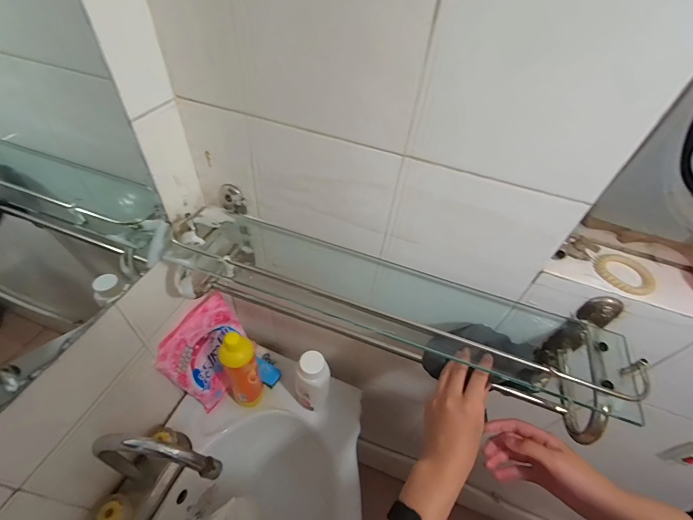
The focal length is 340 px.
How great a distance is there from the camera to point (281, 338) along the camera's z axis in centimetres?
83.9

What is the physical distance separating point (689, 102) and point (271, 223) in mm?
507

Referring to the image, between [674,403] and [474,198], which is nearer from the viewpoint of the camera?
[474,198]

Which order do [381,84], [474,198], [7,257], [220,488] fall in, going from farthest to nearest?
[7,257]
[220,488]
[474,198]
[381,84]

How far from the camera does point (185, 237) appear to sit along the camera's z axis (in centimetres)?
47.6

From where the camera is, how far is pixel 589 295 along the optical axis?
0.424 meters

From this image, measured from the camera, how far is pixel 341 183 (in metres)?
0.441

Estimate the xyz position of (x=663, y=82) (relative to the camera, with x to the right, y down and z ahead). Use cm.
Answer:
(25.1, -14.1, 26.7)

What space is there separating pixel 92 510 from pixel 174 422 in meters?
0.162

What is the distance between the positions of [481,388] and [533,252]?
0.589 ft

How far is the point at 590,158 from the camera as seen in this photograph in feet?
1.182

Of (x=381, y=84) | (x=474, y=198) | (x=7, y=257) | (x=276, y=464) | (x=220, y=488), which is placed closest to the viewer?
(x=381, y=84)

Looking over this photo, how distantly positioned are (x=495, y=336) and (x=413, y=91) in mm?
356

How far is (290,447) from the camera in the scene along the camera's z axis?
79.2 centimetres

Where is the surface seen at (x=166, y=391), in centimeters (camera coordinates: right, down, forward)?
(-35.1, 25.5, 65.9)

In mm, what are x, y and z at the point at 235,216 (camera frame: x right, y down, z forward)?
(-169, -66, 515)

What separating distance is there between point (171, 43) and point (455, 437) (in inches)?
21.67

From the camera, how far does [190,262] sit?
45.1cm

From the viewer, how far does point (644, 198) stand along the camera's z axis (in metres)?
0.397

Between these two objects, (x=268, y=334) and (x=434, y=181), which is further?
(x=268, y=334)

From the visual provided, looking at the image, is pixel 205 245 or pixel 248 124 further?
pixel 205 245

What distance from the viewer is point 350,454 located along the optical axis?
2.208 feet

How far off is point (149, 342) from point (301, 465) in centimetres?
47.1
